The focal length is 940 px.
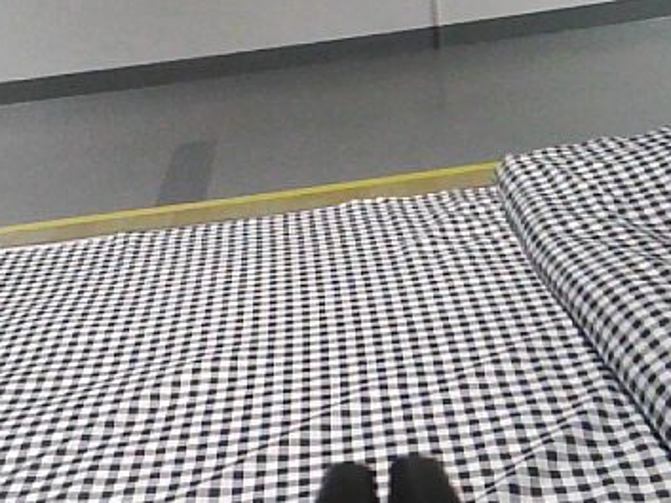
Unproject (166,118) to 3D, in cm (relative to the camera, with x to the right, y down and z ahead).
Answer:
(-69.2, -54.4, 393.8)

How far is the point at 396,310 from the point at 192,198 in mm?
1980

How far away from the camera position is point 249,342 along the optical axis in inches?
43.69

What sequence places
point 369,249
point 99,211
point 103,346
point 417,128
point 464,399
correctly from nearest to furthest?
point 464,399 → point 103,346 → point 369,249 → point 99,211 → point 417,128

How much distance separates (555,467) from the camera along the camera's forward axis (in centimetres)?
81.4

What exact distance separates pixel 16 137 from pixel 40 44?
59.1 centimetres

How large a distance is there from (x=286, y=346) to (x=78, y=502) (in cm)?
30.5

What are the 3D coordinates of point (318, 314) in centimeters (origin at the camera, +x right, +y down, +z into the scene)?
(-2.1, 7.7, 115.2)

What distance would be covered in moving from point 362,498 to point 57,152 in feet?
12.32

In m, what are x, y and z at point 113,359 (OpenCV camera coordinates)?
(-0.262, 0.129, 1.125)

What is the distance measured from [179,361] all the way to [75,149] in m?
2.79

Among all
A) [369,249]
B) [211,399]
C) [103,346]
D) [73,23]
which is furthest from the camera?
[73,23]

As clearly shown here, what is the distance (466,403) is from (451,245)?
1.268 feet

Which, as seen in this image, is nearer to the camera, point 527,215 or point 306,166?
point 527,215

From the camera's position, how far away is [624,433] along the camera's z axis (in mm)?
844

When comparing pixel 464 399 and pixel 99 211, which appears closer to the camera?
pixel 464 399

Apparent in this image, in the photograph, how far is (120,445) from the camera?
0.95m

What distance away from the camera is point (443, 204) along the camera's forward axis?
4.659ft

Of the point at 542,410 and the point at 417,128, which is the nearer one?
the point at 542,410

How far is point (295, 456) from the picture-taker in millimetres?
890

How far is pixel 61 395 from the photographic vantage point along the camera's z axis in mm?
1066

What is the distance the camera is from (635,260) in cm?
101.7

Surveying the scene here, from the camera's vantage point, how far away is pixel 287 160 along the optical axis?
10.625 ft
